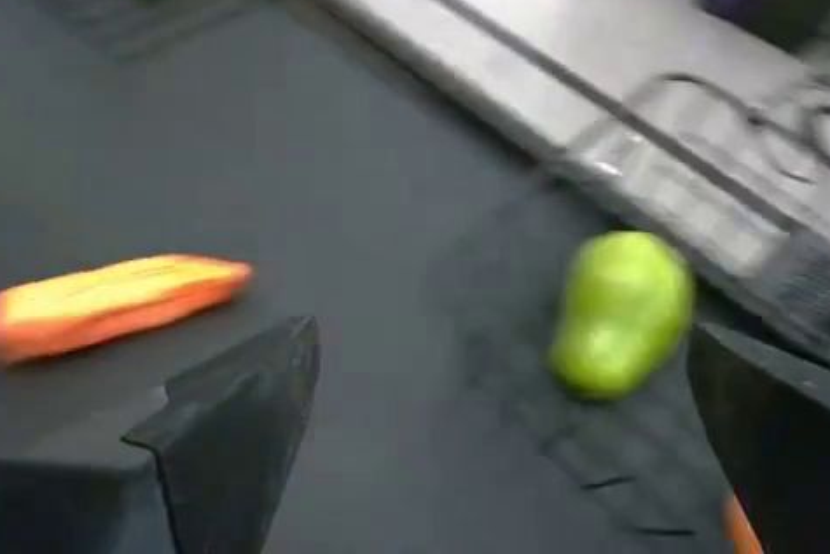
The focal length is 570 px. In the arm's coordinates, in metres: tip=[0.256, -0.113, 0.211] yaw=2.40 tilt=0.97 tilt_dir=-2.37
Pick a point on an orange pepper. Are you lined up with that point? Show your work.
Orange pepper: at (53, 317)
Where the gripper would land if lowered vertically: (443, 523)
Offset right in the picture ≈ -0.206 m
Offset up in the picture ≈ 0.086 m
Picture right, in the arm's axes = (cos(yaw), sin(yaw)) = (cos(2.40), sin(2.40)) = (-0.737, 0.675)
Picture up, in the arm's axes = (-sin(yaw), cos(yaw)) = (-0.675, -0.737)
Move = offset right × picture right + offset up × picture up = -0.206 × (-0.737, 0.675) + 0.086 × (-0.675, -0.737) = (0.094, -0.202) m
Target = tip + move = (0.256, -0.113) + (0.094, -0.202) = (0.350, -0.315) m
Distance to move = √(0.094² + (-0.202)²) = 0.223 m
Lined up (within 0.02 m)? 0.223 ≥ 0.02, so no
